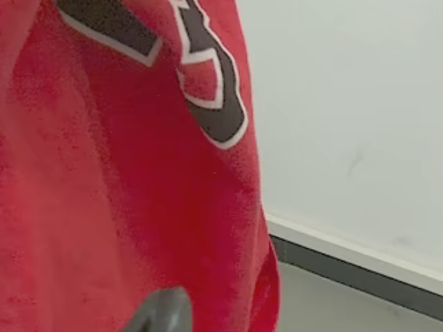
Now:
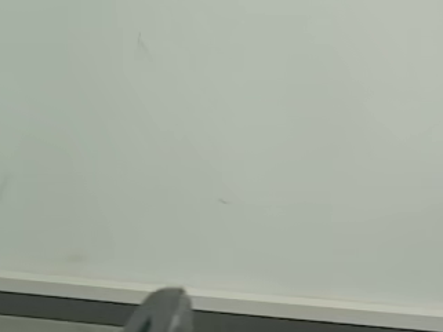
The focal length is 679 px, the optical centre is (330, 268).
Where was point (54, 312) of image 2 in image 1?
[380, 290]
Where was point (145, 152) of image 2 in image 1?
out of view
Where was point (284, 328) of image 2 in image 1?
out of view
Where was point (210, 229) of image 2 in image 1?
out of view
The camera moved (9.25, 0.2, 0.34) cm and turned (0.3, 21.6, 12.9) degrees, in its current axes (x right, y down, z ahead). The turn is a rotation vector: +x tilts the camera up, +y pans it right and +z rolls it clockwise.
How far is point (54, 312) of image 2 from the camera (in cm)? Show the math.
Same point in image 1: (380, 290)
Lens distortion: small
With the camera's turn undone = (380, 290) rotated by (-0.3, -21.6, -12.9) degrees = (124, 312)
Disparity in x = 124 - 54 = 70 px
Pixels from centre = 124 - 330 = -206 px
Depth = (focal length × move right - pixels from centre × move ahead) / disparity = (679 × 9.25 - (-206) × 0.34) / 70 = (6280.75 - (-70.04)) / 70 = 6350.79 / 70 = 90.7 cm
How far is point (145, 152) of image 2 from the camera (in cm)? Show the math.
Same point in image 1: out of view, so can't triangulate
Estimated depth ≈ 77.2 cm
